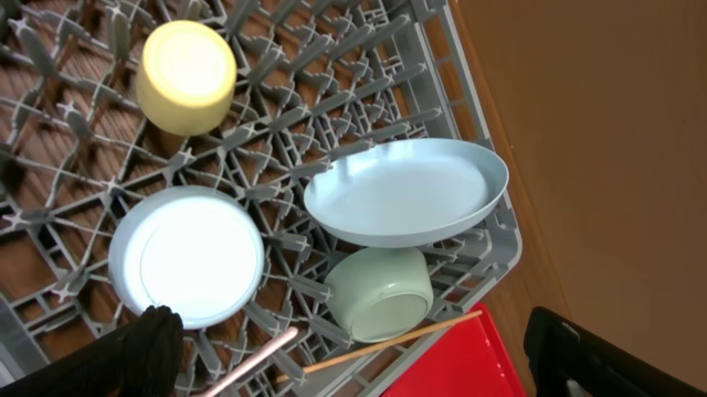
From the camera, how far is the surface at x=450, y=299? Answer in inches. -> It's 16.9 in away.
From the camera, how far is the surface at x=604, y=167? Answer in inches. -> It's 20.6 in away.
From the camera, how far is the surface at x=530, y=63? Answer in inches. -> It's 21.0 in away.
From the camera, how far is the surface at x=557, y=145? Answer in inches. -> It's 22.1 in away.
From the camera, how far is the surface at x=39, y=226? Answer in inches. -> It's 11.2 in away.
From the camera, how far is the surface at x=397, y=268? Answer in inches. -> It's 13.3 in away.
